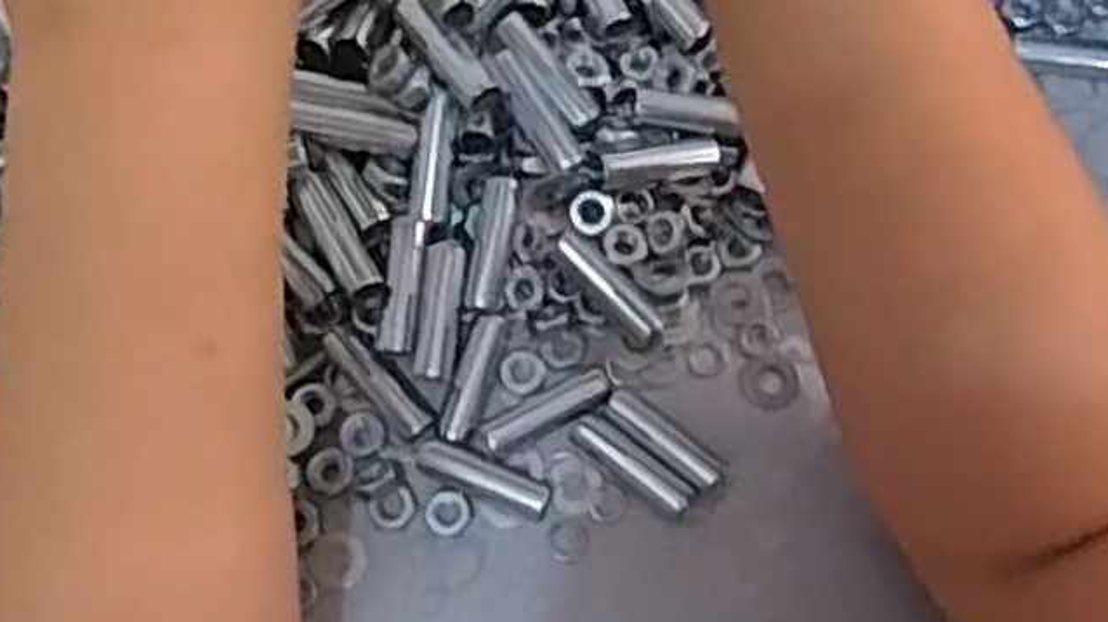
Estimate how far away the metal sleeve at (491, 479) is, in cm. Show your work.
Edges: (416, 447), (549, 505)
Physical size ≈ 4.2 cm
Apparent size = √((549 − 416)² + (505 − 447)²) = 145 px
Focal length ≈ 1220 px
Distance = focal length × physical size / apparent size = 1220 × 4.2 / 145 = 35.3 cm
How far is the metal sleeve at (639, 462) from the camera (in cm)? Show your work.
Edges: (573, 423), (687, 511)
Physical size ≈ 4.2 cm
Apparent size = √((687 − 573)² + (511 − 423)²) = 144 px
Distance = focal length × physical size / apparent size = 1220 × 4.2 / 144 = 35.6 cm
